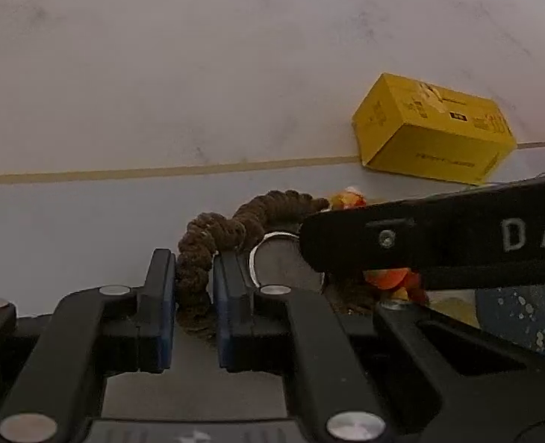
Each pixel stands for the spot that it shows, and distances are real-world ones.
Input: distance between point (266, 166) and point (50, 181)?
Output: about 3.2 inches
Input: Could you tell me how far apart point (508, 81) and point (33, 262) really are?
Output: about 12.6 inches
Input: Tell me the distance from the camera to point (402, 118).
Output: about 8.4 inches
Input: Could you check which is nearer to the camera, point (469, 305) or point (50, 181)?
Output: point (50, 181)
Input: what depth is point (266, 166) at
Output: about 8.4 inches
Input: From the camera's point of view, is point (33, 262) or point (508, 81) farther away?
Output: point (508, 81)
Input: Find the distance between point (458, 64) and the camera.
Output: about 13.0 inches
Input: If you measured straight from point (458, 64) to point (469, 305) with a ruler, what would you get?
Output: about 7.0 inches
